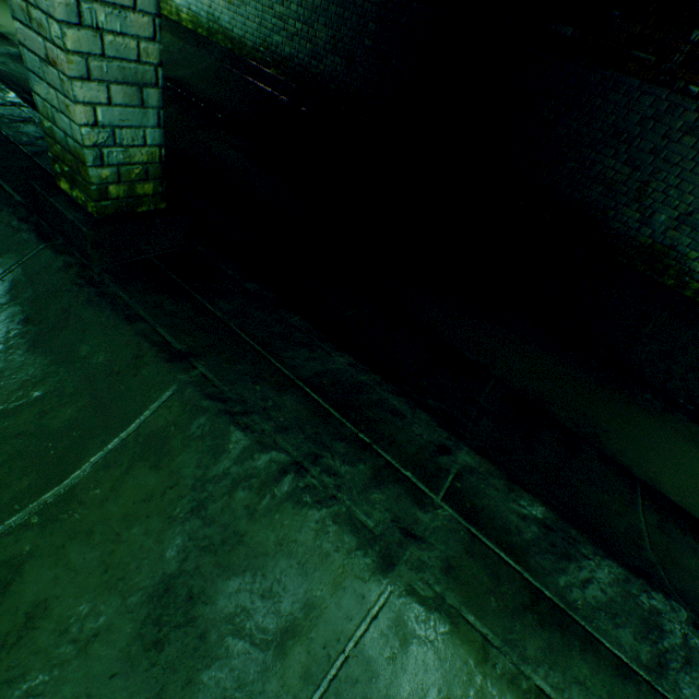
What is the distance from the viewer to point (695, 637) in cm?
153

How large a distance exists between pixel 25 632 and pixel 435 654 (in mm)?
1402

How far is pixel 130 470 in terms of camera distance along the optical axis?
1.50m

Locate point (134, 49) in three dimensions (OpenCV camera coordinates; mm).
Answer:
(-988, -1380, 1608)

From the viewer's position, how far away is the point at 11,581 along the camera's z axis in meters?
1.25

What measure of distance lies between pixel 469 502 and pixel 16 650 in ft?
5.76

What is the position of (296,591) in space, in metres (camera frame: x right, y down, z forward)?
(-0.20, 0.92, 1.33)

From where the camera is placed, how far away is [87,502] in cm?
143

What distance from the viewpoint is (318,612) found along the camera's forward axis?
130 cm

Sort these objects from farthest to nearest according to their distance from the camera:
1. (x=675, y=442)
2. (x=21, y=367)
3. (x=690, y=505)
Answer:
(x=675, y=442) > (x=690, y=505) > (x=21, y=367)

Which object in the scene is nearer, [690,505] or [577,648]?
[577,648]

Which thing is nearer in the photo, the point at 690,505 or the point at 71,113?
the point at 71,113

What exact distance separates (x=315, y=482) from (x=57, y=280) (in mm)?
1770

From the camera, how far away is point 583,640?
4.54ft

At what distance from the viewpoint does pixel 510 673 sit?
4.04ft

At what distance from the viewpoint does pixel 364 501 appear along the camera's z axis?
151 cm

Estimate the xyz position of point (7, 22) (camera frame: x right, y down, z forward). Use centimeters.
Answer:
(-599, -572, 611)

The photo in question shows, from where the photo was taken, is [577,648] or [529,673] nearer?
[529,673]

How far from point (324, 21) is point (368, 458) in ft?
22.7

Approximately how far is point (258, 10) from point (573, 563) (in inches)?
339

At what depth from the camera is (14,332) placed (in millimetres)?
1774

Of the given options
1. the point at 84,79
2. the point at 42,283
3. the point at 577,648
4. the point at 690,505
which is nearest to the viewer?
the point at 577,648

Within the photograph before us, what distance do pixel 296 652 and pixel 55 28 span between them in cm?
257
